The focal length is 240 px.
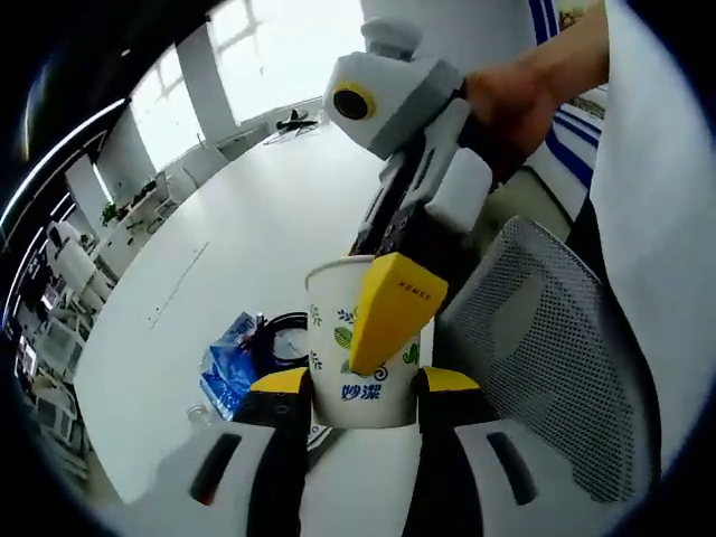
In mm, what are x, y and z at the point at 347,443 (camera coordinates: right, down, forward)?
(-19, 184, 194)

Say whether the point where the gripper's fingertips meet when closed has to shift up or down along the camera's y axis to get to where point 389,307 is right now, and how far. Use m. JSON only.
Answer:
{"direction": "up", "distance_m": 0.036}

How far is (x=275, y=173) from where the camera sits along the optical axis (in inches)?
30.53

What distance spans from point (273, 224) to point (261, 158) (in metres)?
0.76

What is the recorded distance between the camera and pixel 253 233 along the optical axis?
0.51 m

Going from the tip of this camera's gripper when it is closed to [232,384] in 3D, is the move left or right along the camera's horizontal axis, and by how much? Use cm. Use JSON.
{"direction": "left", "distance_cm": 15.4}

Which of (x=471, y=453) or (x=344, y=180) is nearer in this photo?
(x=471, y=453)

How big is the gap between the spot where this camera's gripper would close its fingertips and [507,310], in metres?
0.14

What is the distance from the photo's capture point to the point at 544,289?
0.14 meters

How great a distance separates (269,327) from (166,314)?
1.066 ft

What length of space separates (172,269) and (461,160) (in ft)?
2.34

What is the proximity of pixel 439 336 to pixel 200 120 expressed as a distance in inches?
143.16

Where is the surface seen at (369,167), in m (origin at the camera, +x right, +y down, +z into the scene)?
(0.012, -0.285, 0.638)

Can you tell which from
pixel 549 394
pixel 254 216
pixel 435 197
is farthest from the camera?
pixel 254 216

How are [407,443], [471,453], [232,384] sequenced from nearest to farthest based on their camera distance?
[471,453] → [407,443] → [232,384]

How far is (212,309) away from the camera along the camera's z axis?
364mm

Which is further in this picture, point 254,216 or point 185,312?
point 254,216

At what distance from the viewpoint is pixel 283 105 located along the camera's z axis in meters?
2.08

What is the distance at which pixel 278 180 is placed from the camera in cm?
72.1

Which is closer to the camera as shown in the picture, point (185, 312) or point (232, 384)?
point (232, 384)

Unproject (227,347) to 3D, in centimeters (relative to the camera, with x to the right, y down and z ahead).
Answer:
(-18.3, 10.7, 26.2)

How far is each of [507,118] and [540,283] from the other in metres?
0.12

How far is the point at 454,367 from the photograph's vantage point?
0.24m

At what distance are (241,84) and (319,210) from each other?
2.77 meters

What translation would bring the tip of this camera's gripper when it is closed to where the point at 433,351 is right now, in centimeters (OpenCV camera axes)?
(8.3, 5.0, 13.4)

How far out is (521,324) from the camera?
0.16 meters

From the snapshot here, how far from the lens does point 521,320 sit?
163 mm
